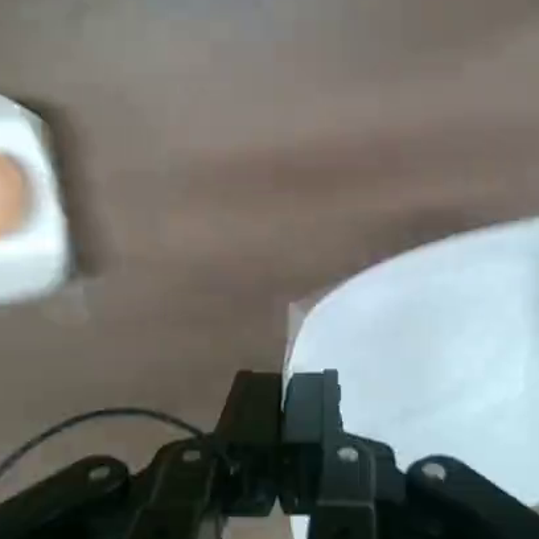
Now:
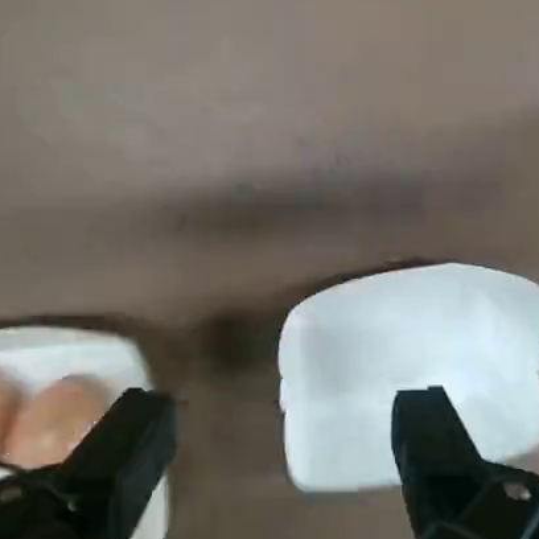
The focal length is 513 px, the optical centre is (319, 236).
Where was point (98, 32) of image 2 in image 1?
out of view
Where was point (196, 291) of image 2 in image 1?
[90, 79]
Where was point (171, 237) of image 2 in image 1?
[63, 27]
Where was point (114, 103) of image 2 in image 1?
out of view
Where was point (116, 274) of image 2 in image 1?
[20, 61]
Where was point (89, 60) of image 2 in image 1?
out of view
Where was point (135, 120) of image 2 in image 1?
out of view
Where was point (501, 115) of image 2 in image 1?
out of view
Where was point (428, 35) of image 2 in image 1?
out of view
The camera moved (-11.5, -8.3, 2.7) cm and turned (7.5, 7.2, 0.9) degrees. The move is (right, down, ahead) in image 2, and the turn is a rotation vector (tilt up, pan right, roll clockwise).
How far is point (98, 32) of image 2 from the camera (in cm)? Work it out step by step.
Match in image 1: out of view, so can't triangulate
Depth ≈ 24.6 cm
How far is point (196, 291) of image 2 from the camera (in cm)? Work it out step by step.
Match in image 1: (90, 79)
Lens distortion: small
With the camera's turn undone = (90, 79) rotated by (-7.5, -7.2, -0.9) degrees = (14, 146)
Shift in x = 14 - 196 = -182 px
Pixels from centre = 14 - 319 = -305 px
Depth = (focal length · move right - pixels from centre · move ahead) / shift = (513 · (-11.5) - (-305) · 2.7) / (-182) = (-5899.5 - (-823.5)) / (-182) = -5076 / (-182) = 27.9 cm
